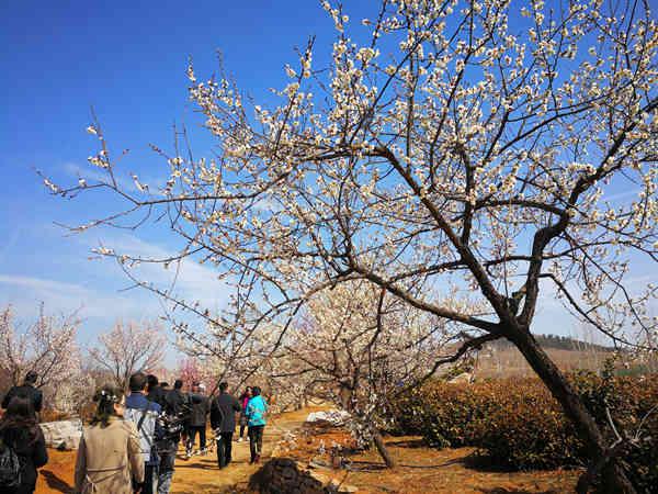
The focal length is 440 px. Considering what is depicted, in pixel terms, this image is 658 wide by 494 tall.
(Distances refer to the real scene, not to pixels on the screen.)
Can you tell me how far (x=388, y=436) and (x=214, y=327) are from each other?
28.6 ft

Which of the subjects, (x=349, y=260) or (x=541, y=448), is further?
(x=541, y=448)

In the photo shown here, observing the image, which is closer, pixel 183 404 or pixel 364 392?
pixel 364 392

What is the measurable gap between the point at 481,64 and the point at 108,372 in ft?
119

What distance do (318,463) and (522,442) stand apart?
11.4ft

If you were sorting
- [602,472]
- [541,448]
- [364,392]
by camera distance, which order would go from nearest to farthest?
[602,472]
[364,392]
[541,448]

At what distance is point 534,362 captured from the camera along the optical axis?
4316 millimetres

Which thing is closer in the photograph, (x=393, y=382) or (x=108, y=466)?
(x=108, y=466)

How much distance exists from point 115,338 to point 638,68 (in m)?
34.1

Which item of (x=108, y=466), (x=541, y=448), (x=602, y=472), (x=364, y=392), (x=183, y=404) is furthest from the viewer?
(x=183, y=404)

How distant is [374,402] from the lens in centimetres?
432

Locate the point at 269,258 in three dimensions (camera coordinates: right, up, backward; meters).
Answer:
(-0.49, -0.09, -3.66)

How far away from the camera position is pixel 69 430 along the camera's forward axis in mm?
10188

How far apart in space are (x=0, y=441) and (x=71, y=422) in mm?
7594

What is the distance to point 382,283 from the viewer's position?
384cm

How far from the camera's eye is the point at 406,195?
4164 mm

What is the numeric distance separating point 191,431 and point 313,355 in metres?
3.85

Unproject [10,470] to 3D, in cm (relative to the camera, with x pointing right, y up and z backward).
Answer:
(-289, -203, -403)

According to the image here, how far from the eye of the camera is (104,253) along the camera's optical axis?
359cm

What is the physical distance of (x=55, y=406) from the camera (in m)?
23.1

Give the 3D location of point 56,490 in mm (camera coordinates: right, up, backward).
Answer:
(-4896, -4364, -7973)

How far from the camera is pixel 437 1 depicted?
351 cm

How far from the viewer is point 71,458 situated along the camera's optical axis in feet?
30.8
